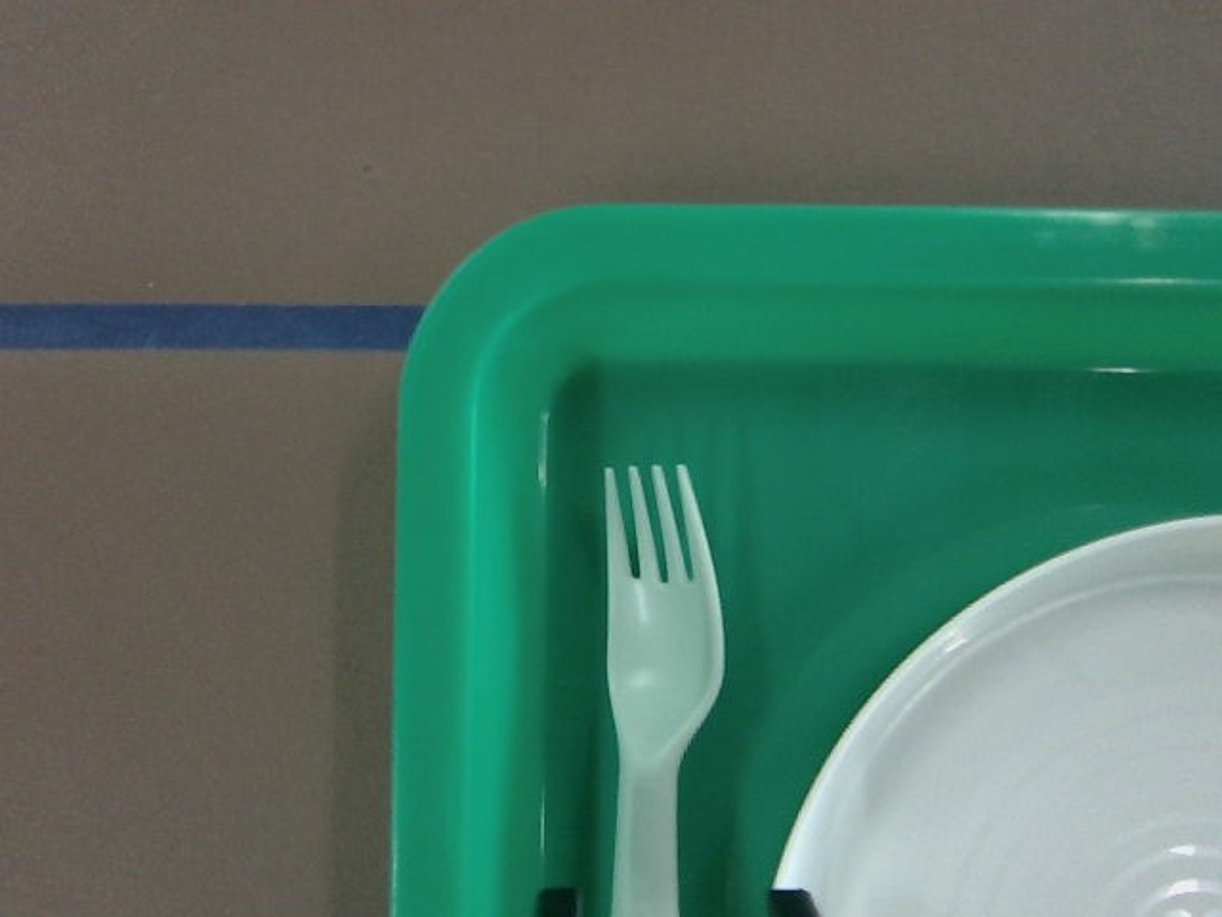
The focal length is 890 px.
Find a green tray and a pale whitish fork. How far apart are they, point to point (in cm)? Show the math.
Green tray: at (913, 402), depth ≈ 18.4 cm
Pale whitish fork: at (663, 610), depth ≈ 17.8 cm
Gap in the image plane ≈ 6.7 cm
Depth gap = 18.4 − 17.8 = 0.6 cm
Distance = √(gap in the image plane² + depth gap²) = √(6.7² + 0.6²) = 6.7 cm
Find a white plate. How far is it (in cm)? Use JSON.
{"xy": [1028, 772], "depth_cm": 17.7}
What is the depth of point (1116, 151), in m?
0.19
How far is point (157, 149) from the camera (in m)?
0.19
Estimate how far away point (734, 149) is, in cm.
18.9
